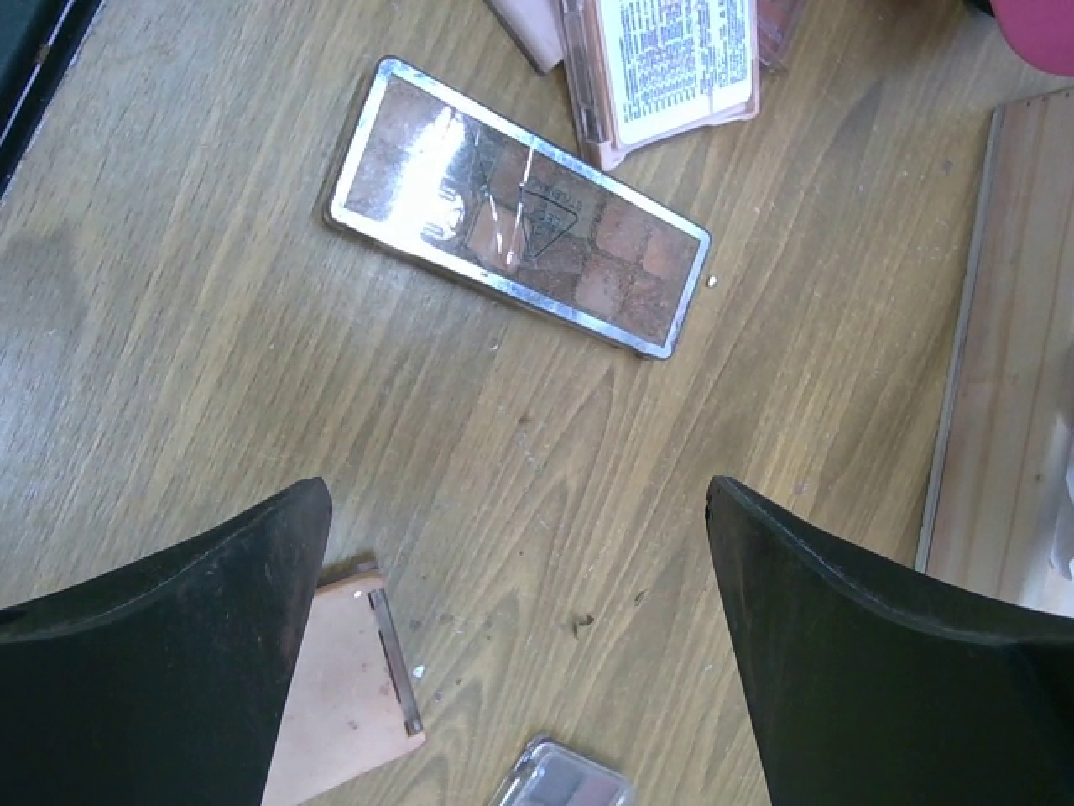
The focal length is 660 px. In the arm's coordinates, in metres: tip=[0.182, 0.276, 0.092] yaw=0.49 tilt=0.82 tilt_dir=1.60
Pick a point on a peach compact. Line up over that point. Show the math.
Peach compact: pixel (353, 694)
Where the gripper would land: (419, 433)
Offset right in the picture: about -0.029 m
Offset up in the picture: about -0.081 m
Picture right, in the arm's axes = (cos(yaw), sin(yaw)) = (cos(0.49), sin(0.49)) = (0.882, 0.471)
Picture up, in the arm's axes = (-sin(yaw), cos(yaw)) = (-0.471, 0.882)
Move = offset right * picture right + offset up * picture up = -0.029 * (0.882, 0.471) + (-0.081) * (-0.471, 0.882) = (0.013, -0.085) m
New position = tip + move = (0.182, 0.276) + (0.013, -0.085) = (0.195, 0.191) m
Length of the move = sqrt(0.013^2 + (-0.085)^2) = 0.086 m
Lined up to begin with (within 0.02 m)? 0.086 >= 0.02, so no
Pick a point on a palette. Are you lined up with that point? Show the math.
Palette: pixel (517, 205)
Where the gripper would land: (419, 433)
Offset right in the picture: about 0.032 m
Offset up in the picture: about 0.073 m
Picture right, in the arm's axes = (cos(yaw), sin(yaw)) = (cos(0.49), sin(0.49)) = (0.882, 0.471)
Picture up, in the arm's axes = (-sin(yaw), cos(yaw)) = (-0.471, 0.882)
Move = offset right * picture right + offset up * picture up = 0.032 * (0.882, 0.471) + 0.073 * (-0.471, 0.882) = (-0.006, 0.079) m
New position = tip + move = (0.182, 0.276) + (-0.006, 0.079) = (0.176, 0.355) m
Length of the move = sqrt((-0.006)^2 + 0.079^2) = 0.079 m
Lined up (within 0.02 m)? 0.079 >= 0.02, so no
